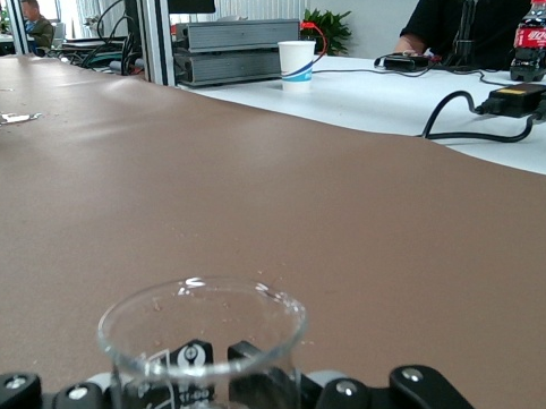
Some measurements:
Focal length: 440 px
<question>Looking at this photo, what's the depth of the spot at (272, 378) (millimeters)? Number only.</question>
<answer>109</answer>
<question>Camera-to-spot at (202, 8) range (millimeters)? Number only.</question>
<answer>1093</answer>
<question>What is the distance between the camera and the spot at (60, 393) (millimeters)? Number only.</question>
<answer>111</answer>
<question>The spot at (216, 210) closer than 200 mm to the lens?</question>
<answer>no</answer>
<question>In terms of distance from the camera, does the spot at (248, 91) exceed the spot at (85, 168)?</question>
<answer>yes</answer>
<question>What is the distance between the spot at (202, 8) and the spot at (60, 393), measured point to point (millimeters)? Number only.</question>
<answer>1134</answer>
<question>Quick check: how far is the spot at (248, 91) from the spot at (216, 210) (millimeters)? Number only.</question>
<answer>545</answer>
